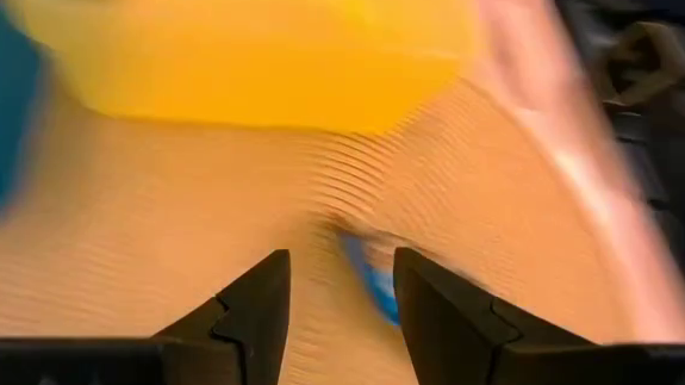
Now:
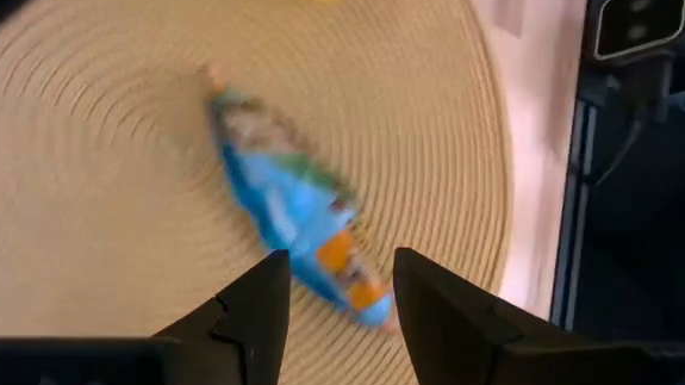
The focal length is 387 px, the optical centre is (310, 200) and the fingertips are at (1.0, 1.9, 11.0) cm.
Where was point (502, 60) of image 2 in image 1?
[534, 131]
